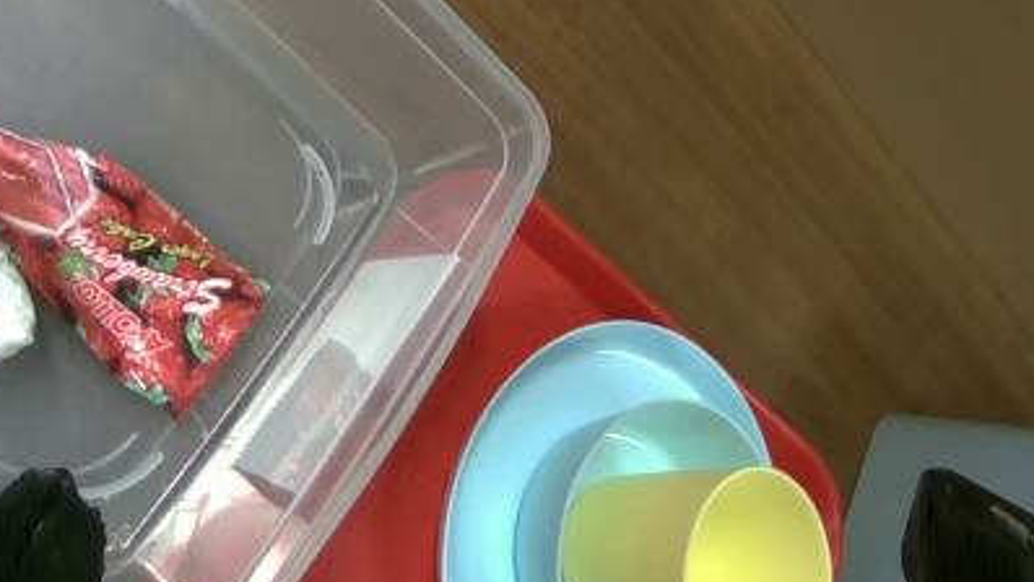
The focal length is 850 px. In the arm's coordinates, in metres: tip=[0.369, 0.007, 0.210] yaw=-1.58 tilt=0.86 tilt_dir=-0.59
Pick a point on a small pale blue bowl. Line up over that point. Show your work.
Small pale blue bowl: pixel (671, 435)
Spot straight below the gripper: (134, 445)
Offset right in the picture ≈ 0.203 m
Offset up in the picture ≈ 0.004 m
Picture right, in the arm's axes = (cos(yaw), sin(yaw)) = (cos(-1.58), sin(-1.58)) = (-0.009, -1.000)
Picture up, in the arm's axes = (-sin(yaw), cos(yaw)) = (1.000, -0.009)
Move = offset right × picture right + offset up × picture up = 0.203 × (-0.009, -1.000) + 0.004 × (1.000, -0.009) = (0.002, -0.203) m
Goal = tip + move = (0.369, 0.007) + (0.002, -0.203) = (0.371, -0.196) m
Length of the move = √(0.002² + (-0.203)²) = 0.203 m
Lined up before moving (within 0.02 m)? 0.203 ≥ 0.02, so no
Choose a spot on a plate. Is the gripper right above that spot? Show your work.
Plate: pixel (619, 365)
Spot straight below the gripper: (134, 445)
Offset right in the picture ≈ 0.203 m
Offset up in the picture ≈ 0.034 m
Picture right, in the arm's axes = (cos(yaw), sin(yaw)) = (cos(-1.58), sin(-1.58)) = (-0.009, -1.000)
Picture up, in the arm's axes = (-sin(yaw), cos(yaw)) = (1.000, -0.009)
Move = offset right × picture right + offset up × picture up = 0.203 × (-0.009, -1.000) + 0.034 × (1.000, -0.009) = (0.032, -0.203) m
Goal = tip + move = (0.369, 0.007) + (0.032, -0.203) = (0.401, -0.196) m
Length of the move = √(0.032² + (-0.203)²) = 0.206 m
Lined up (within 0.02 m)? 0.206 ≥ 0.02, so no
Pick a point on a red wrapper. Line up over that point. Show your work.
Red wrapper: pixel (157, 300)
Spot straight below the gripper: (134, 445)
Offset right in the picture ≈ 0.000 m
Offset up in the picture ≈ 0.046 m
Picture right, in the arm's axes = (cos(yaw), sin(yaw)) = (cos(-1.58), sin(-1.58)) = (-0.009, -1.000)
Picture up, in the arm's axes = (-sin(yaw), cos(yaw)) = (1.000, -0.009)
Move = offset right × picture right + offset up × picture up = 0.000 × (-0.009, -1.000) + 0.046 × (1.000, -0.009) = (0.046, 0.000) m
Goal = tip + move = (0.369, 0.007) + (0.046, 0.000) = (0.415, 0.007) m
Length of the move = √(0.046² + 0.000²) = 0.046 m
Lined up before moving (within 0.02 m)? 0.046 ≥ 0.02, so no
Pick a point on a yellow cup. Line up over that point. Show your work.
Yellow cup: pixel (694, 546)
Spot straight below the gripper: (134, 445)
Offset right in the picture ≈ 0.176 m
Offset up in the picture ≈ -0.034 m
Picture right, in the arm's axes = (cos(yaw), sin(yaw)) = (cos(-1.58), sin(-1.58)) = (-0.009, -1.000)
Picture up, in the arm's axes = (-sin(yaw), cos(yaw)) = (1.000, -0.009)
Move = offset right × picture right + offset up × picture up = 0.176 × (-0.009, -1.000) + (-0.034) × (1.000, -0.009) = (-0.036, -0.176) m
Goal = tip + move = (0.369, 0.007) + (-0.036, -0.176) = (0.333, -0.169) m
Length of the move = √((-0.036)² + (-0.176)²) = 0.180 m
Lined up before moving (within 0.02 m)? 0.180 ≥ 0.02, so no
